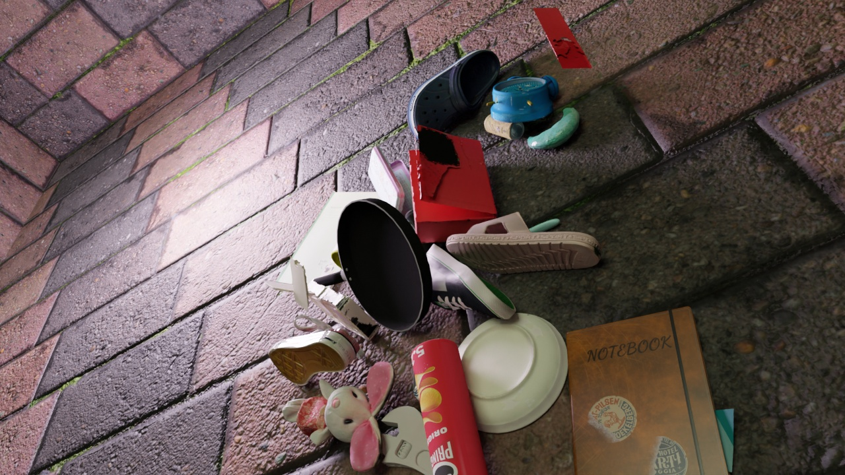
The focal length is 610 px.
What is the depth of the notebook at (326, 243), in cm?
128.7
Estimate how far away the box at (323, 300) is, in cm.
101.8
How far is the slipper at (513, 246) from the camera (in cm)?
92.0
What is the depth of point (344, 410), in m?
0.87
